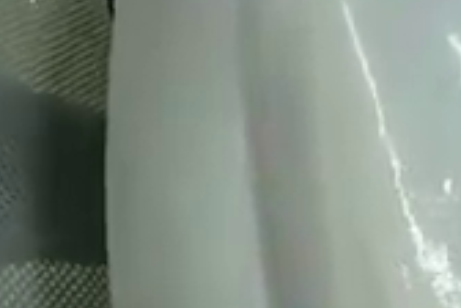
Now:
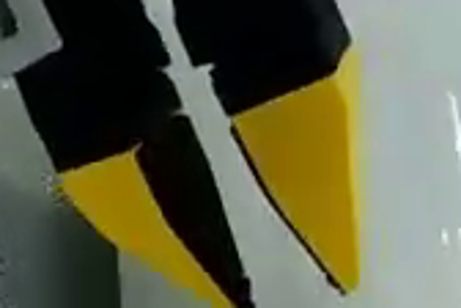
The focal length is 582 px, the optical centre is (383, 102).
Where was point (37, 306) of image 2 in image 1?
[16, 182]
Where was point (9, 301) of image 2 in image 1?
out of view
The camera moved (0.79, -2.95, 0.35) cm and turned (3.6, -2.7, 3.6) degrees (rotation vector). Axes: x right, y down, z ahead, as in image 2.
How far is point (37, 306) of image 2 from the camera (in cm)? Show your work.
In image 1: (16, 182)
Lens distortion: too large to triangulate
Estimated depth ≈ 19.3 cm
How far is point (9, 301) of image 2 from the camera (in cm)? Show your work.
In image 1: out of view, so can't triangulate
Estimated depth ≈ 18.6 cm
